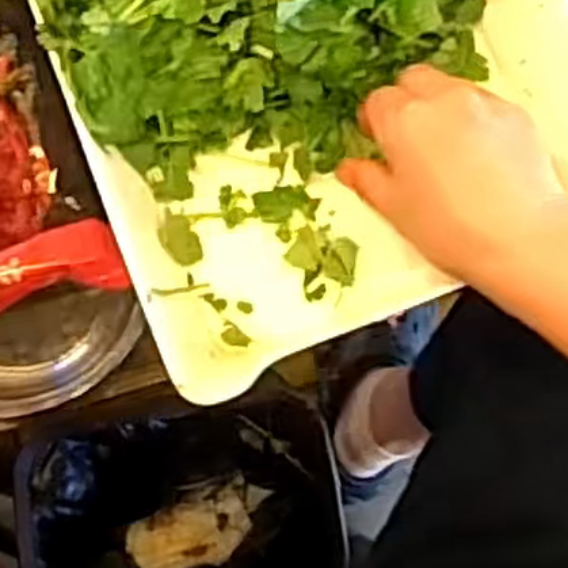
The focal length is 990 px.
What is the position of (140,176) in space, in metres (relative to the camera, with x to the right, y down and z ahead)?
(-0.070, -0.052, 0.479)

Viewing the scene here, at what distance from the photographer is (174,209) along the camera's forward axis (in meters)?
0.486

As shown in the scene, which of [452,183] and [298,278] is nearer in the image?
[452,183]

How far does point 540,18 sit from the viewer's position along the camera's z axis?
0.484 m

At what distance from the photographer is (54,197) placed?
1.509ft

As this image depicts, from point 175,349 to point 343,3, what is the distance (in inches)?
7.42

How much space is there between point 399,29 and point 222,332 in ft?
0.575

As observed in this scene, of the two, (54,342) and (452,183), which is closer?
(452,183)

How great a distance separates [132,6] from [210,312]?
14.8 cm

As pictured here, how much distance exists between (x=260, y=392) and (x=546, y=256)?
1.649ft

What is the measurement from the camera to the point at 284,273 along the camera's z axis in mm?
483

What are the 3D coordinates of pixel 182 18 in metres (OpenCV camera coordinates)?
(-0.047, -0.124, 0.460)

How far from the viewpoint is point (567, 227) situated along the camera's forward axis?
16.14 inches

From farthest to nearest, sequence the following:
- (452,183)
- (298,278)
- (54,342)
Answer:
(54,342)
(298,278)
(452,183)

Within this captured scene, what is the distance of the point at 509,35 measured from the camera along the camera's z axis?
501 millimetres

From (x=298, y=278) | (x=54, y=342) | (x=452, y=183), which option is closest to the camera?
(x=452, y=183)

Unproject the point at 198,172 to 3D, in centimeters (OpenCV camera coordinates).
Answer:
(-4.2, -5.5, 49.0)

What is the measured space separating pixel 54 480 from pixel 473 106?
0.575m

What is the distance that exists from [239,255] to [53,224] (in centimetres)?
9.0

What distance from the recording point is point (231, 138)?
49.7 centimetres

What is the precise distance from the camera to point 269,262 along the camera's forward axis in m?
0.484

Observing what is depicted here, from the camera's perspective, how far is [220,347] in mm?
464
